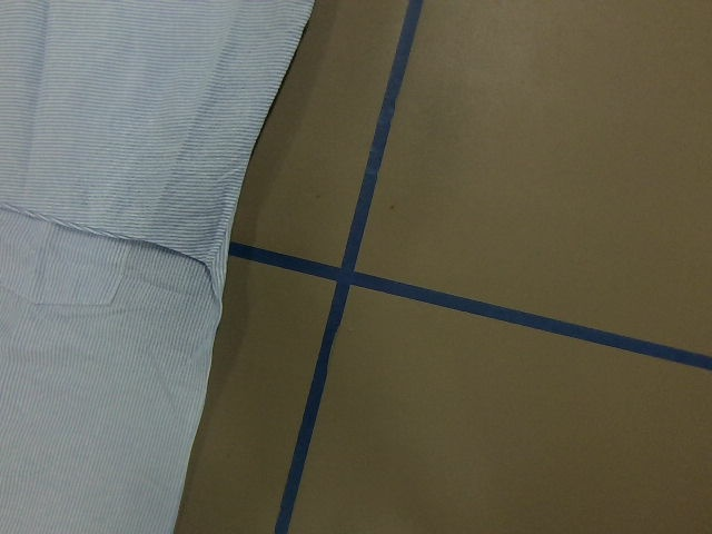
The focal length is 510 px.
the spot at (419, 404) distance to camera (inches): 14.9
distance between the spot at (445, 377) and the spot at (375, 364) (inches): 2.1
the spot at (156, 231) camera depth (inches): 14.4
the spot at (445, 377) distance from lens (inches): 14.9
sensor-to-spot at (619, 340) distance (inches): 14.9
depth to the spot at (438, 346) (inches): 14.8
the spot at (375, 364) depth estimate (inches): 14.8
